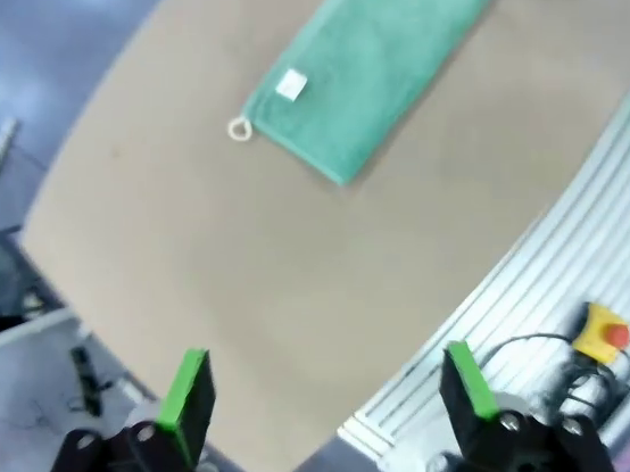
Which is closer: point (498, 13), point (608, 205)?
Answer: point (498, 13)
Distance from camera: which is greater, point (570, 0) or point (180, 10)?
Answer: point (180, 10)
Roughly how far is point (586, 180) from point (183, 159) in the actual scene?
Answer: 615 millimetres
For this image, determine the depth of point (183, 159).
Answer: 530 millimetres
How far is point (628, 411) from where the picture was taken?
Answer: 518 millimetres
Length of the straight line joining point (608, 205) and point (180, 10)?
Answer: 735 millimetres
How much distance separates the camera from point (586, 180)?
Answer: 564 millimetres
